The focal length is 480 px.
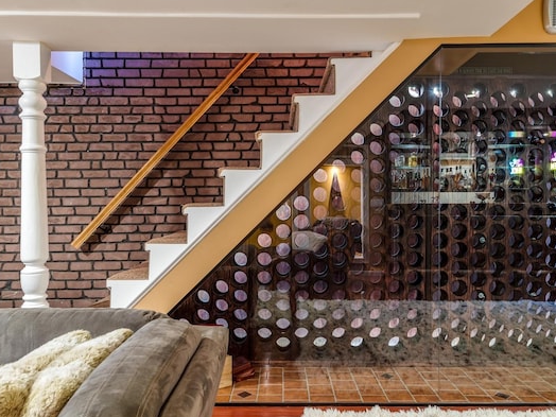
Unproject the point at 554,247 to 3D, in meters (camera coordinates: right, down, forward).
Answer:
(1.85, 0.26, 3.18)

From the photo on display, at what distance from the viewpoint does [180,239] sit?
3220mm

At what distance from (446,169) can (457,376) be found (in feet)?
4.66

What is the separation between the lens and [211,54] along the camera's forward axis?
4.03 m

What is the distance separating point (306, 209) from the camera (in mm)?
3181

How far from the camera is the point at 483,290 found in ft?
10.7

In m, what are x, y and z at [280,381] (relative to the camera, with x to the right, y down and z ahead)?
(0.02, 1.17, 3.23)

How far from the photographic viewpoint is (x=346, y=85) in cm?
307

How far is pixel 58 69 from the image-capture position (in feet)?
11.3

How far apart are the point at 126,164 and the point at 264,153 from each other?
4.86 feet

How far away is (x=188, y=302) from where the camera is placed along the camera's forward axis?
10.4 feet

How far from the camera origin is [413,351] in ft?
10.8

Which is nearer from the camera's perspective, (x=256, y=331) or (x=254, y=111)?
(x=256, y=331)

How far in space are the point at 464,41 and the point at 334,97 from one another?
0.89 metres

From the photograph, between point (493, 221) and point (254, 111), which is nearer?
point (493, 221)

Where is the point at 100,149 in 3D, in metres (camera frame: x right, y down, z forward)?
(-1.48, -0.49, 3.96)

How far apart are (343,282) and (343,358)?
53cm

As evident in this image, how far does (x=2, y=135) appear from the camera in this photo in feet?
13.0

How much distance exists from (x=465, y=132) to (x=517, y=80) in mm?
477

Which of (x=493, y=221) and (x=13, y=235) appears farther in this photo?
(x=13, y=235)

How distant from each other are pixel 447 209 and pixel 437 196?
110 mm
